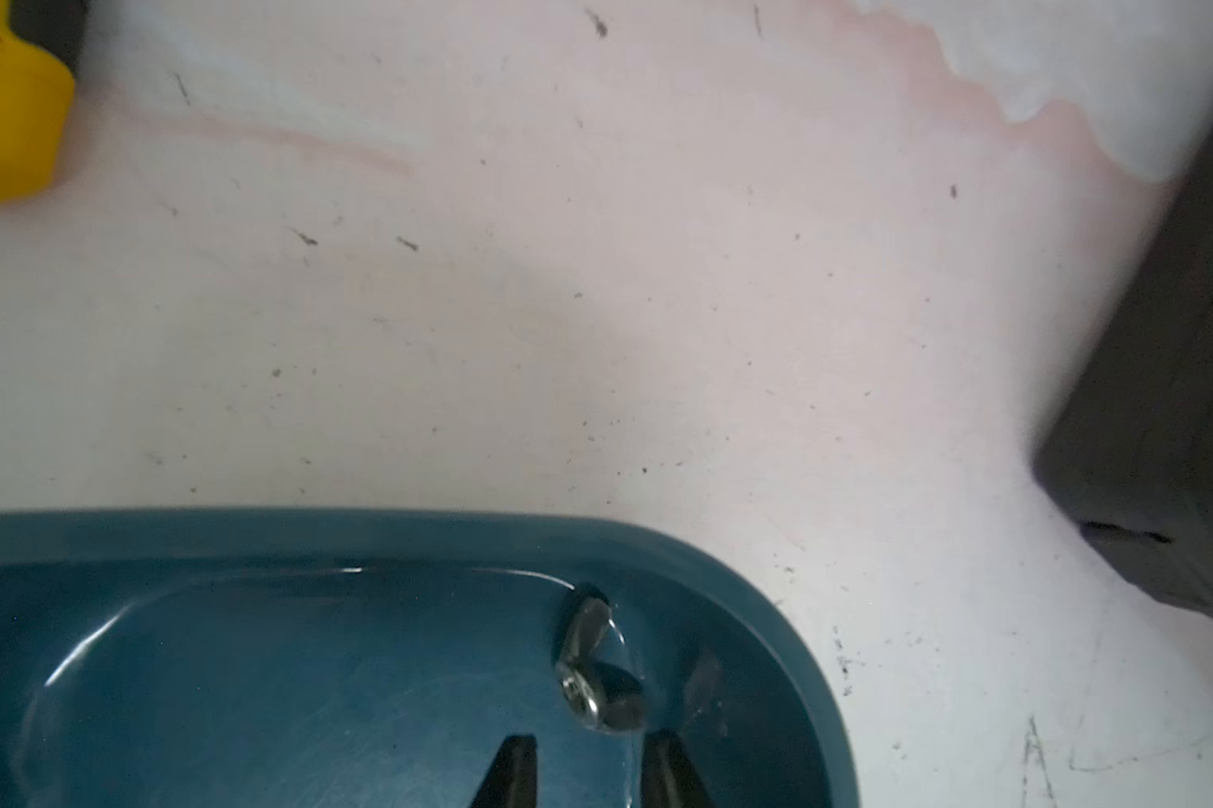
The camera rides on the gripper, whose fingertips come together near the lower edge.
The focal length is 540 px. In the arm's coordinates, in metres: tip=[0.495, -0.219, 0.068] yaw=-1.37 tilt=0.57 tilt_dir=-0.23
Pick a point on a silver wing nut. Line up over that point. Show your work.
Silver wing nut: at (582, 681)
Where the gripper would land: (547, 682)
Error right in the image ≈ 0.008 m
Error up in the image ≈ 0.003 m
Image right, in the arm's axes = (cos(yaw), sin(yaw)) = (cos(-1.37), sin(-1.37)) = (0.199, -0.980)
Image up, in the arm's axes = (-sin(yaw), cos(yaw)) = (0.980, 0.199)
Move = error right × image right + error up × image up = 0.008 × (0.199, -0.980) + 0.003 × (0.980, 0.199) = (0.005, -0.007) m
Target = tip + move = (0.495, -0.219) + (0.005, -0.007) = (0.500, -0.226) m
Length of the move = √(0.005² + (-0.007)²) = 0.009 m
Lined up already (within 0.02 m)? 0.009 < 0.02, so yes
